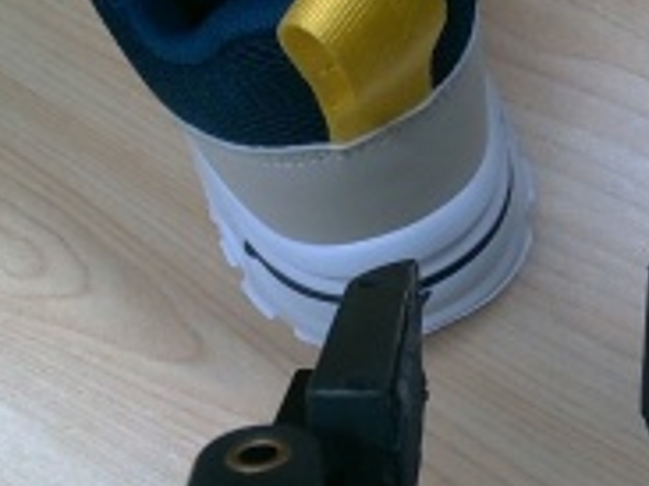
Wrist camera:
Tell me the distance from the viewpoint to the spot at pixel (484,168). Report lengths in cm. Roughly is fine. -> 17 cm
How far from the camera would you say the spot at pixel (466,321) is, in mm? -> 202 mm
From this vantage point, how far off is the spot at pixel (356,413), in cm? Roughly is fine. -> 8 cm
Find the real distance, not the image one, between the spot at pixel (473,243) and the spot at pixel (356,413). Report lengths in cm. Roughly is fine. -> 10 cm
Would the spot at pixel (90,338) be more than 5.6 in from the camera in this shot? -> yes
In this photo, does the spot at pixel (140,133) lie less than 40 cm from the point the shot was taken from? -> yes
